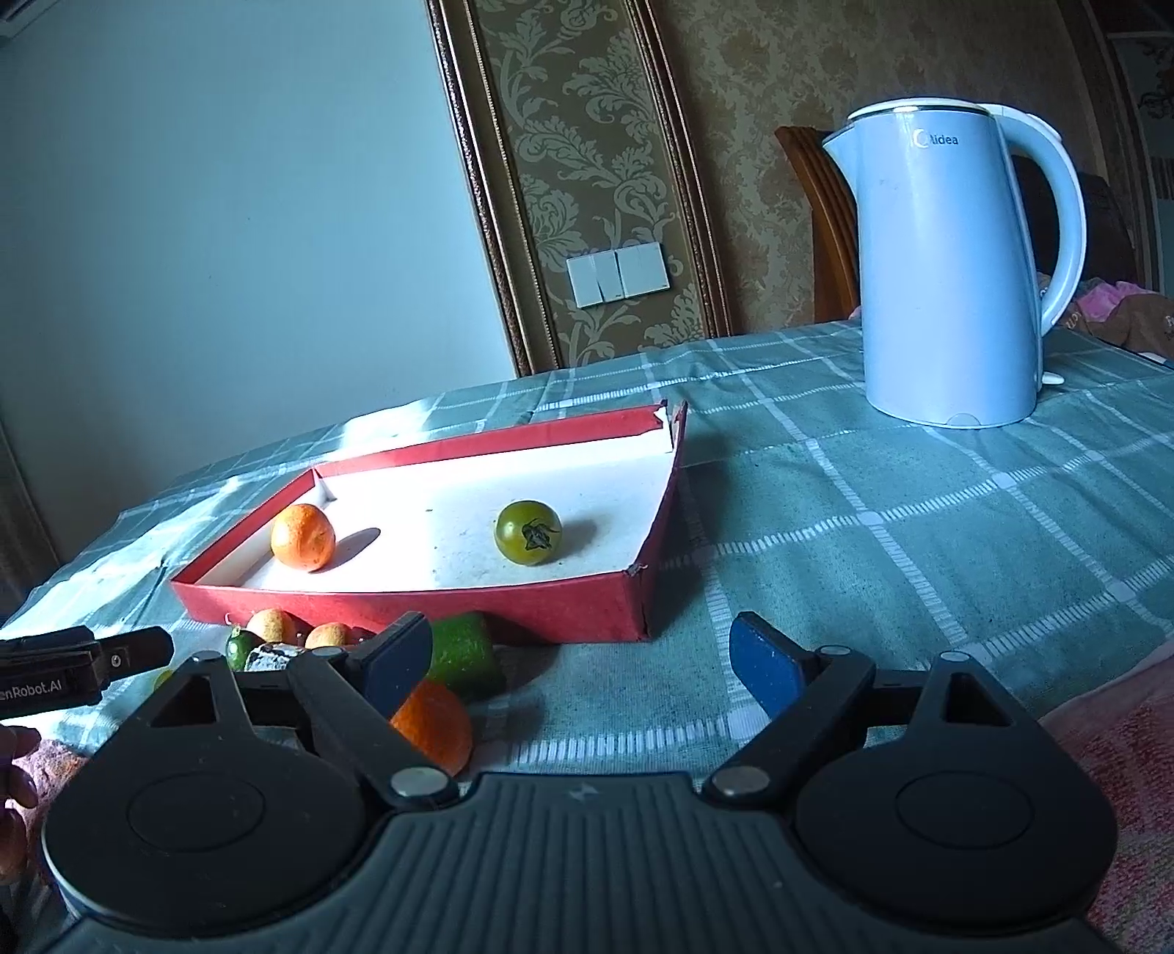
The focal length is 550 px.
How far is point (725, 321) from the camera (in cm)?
98.9
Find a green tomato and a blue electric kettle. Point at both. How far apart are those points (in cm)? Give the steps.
Green tomato: pixel (527, 534), depth ≈ 27.1 cm
Blue electric kettle: pixel (955, 316), depth ≈ 29.2 cm
Offset in the image plane ≈ 30.9 cm
Depth offset = 29.2 − 27.1 = 2.1 cm
Total distance = √(offset in the image plane² + depth offset²) = √(30.9² + 2.1²) = 31.0 cm
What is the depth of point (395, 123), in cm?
76.8
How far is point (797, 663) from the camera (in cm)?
9.3
